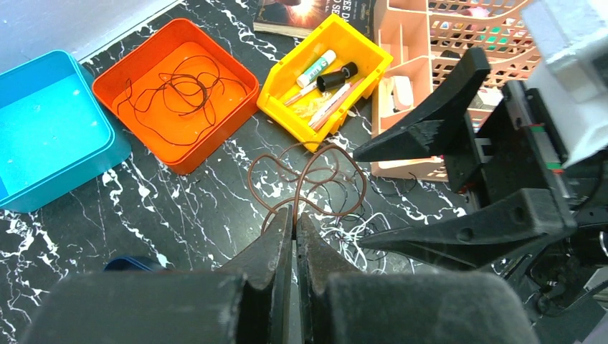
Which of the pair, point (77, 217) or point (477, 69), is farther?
point (77, 217)

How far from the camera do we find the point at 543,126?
6.57 inches

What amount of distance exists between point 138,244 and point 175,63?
302 mm

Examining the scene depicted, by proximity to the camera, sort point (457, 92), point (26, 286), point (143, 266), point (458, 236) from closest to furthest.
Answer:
point (458, 236) < point (457, 92) < point (143, 266) < point (26, 286)

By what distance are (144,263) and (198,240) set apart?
7.7cm

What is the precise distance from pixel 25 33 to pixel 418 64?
0.590 metres

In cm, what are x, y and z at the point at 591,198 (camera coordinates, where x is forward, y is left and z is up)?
(18.7, -17.9, -1.4)

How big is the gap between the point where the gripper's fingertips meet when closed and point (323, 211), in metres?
0.326

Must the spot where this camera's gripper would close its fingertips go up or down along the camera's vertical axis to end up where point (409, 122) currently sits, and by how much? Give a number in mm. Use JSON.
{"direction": "up", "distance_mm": 58}

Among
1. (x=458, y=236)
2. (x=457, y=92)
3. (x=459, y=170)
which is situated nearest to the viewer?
(x=458, y=236)

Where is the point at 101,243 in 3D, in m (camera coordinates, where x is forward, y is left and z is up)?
(0.444, 0.285, -0.099)

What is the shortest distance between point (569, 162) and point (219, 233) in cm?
40.5

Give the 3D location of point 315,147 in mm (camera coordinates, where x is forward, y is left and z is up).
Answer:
(464, -26, 41)

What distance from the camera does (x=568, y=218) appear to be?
14.1cm

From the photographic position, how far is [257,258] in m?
0.084

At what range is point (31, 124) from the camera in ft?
1.589

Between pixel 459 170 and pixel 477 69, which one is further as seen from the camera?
pixel 459 170

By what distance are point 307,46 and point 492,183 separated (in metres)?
0.354

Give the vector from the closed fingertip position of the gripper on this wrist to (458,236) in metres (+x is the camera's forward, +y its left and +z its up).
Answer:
(0.031, -0.096, -0.018)

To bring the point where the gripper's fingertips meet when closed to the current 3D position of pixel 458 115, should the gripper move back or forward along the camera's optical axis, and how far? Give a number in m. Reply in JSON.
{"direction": "forward", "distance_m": 0.074}

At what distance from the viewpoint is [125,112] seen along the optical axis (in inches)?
19.52

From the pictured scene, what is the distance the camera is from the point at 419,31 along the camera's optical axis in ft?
1.593

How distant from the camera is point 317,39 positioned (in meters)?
0.478

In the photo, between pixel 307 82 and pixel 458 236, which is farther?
pixel 307 82

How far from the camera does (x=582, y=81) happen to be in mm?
132

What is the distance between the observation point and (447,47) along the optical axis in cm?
53.2

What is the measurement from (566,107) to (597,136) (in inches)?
0.76
